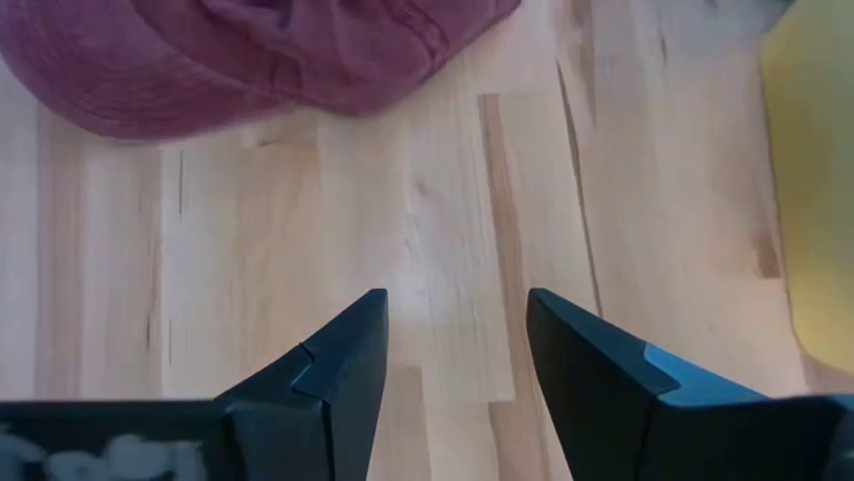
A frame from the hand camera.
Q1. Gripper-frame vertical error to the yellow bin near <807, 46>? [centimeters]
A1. Up by 7.0 centimeters

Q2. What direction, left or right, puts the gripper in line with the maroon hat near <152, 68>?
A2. Left

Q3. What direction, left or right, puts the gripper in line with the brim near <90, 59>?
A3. Left

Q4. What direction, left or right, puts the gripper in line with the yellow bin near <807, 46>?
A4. Right

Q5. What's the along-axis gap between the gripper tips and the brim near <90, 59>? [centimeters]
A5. 13.0 centimeters

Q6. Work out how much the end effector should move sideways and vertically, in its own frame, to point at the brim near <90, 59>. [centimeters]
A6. Left by 17.4 centimeters / up by 6.6 centimeters

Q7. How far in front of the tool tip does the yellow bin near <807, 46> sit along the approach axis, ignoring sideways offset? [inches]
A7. 4.2 inches

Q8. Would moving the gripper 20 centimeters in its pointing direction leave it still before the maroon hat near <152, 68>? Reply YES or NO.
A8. NO

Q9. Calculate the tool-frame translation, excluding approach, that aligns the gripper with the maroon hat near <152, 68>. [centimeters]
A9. Left by 14.5 centimeters / up by 6.1 centimeters

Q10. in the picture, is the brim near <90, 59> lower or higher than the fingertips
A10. Higher

